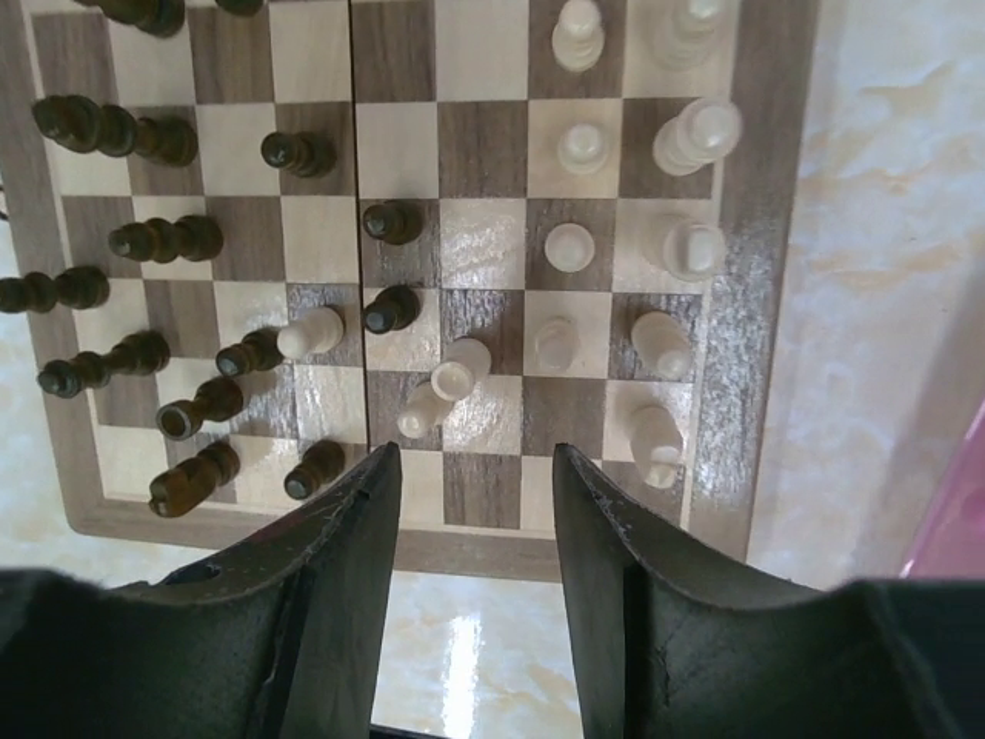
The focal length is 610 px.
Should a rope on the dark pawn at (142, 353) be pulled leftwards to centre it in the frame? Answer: no
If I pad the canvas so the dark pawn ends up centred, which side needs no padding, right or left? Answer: right
